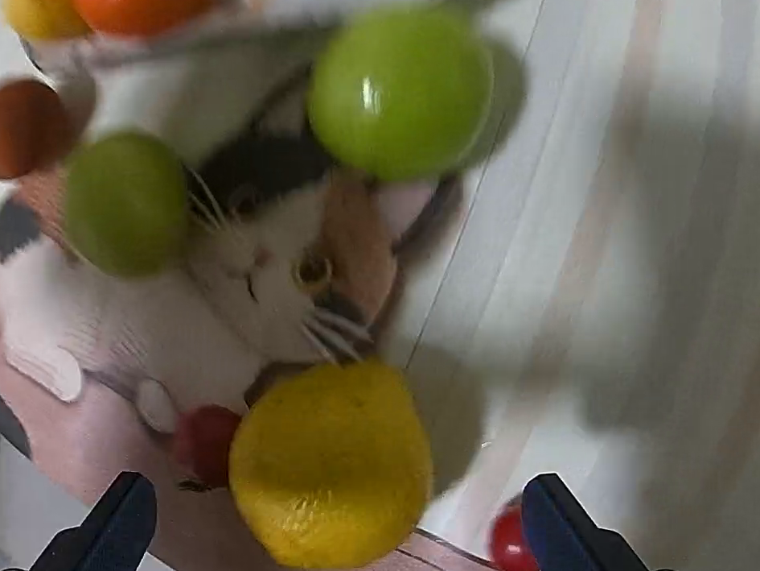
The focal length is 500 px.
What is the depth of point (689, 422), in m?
0.147
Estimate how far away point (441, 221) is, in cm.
17.3
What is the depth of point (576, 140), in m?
0.156
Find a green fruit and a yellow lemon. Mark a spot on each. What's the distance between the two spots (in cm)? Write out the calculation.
Green fruit: at (400, 90), depth ≈ 12.6 cm
Yellow lemon: at (329, 461), depth ≈ 13.3 cm
Offset in the image plane ≈ 10.5 cm
Depth offset = 13.3 − 12.6 = 0.7 cm
Distance = √(offset in the image plane² + depth offset²) = √(10.5² + 0.7²) = 10.5 cm
